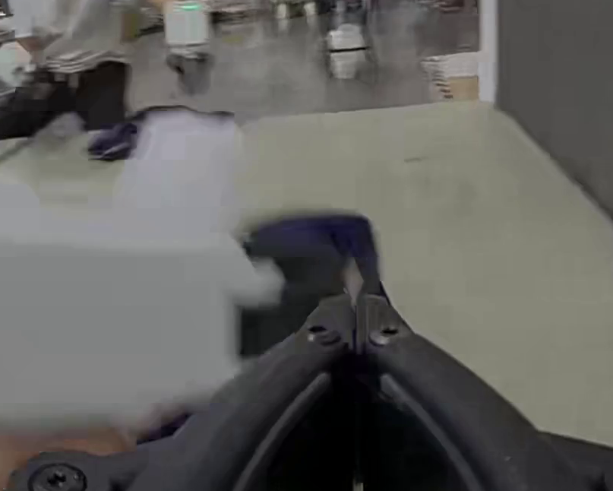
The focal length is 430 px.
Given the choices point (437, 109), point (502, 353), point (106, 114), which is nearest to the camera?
point (502, 353)

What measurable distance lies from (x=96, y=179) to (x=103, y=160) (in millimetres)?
110

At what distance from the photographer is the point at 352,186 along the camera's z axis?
0.753 metres

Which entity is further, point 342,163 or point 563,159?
point 342,163

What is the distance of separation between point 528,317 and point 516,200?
10.20 inches

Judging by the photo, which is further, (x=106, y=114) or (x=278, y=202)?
(x=106, y=114)

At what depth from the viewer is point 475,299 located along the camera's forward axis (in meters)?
0.496

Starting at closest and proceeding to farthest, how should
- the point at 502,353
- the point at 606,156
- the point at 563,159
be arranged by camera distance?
the point at 502,353, the point at 606,156, the point at 563,159

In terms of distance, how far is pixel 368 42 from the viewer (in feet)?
9.566

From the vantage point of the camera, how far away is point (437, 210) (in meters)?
0.658

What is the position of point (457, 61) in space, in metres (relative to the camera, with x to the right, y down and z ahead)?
(1.221, -1.443, 3.095)

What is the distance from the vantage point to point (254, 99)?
2956 millimetres

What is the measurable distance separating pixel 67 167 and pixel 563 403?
1.055 m

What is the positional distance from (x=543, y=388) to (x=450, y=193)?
1.279 ft

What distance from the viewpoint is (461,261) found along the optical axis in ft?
1.821

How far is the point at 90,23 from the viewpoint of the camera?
1.244 meters

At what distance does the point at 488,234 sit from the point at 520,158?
0.265 m

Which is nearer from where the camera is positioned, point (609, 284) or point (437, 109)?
point (609, 284)

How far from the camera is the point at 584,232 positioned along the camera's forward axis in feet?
1.793

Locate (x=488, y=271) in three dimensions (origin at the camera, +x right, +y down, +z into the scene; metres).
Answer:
(0.229, 0.043, 0.528)

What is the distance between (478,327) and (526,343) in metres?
0.056

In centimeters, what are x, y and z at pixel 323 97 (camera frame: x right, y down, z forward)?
(11.1, -99.2, 280.1)

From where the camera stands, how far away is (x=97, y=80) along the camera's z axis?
4.401 ft
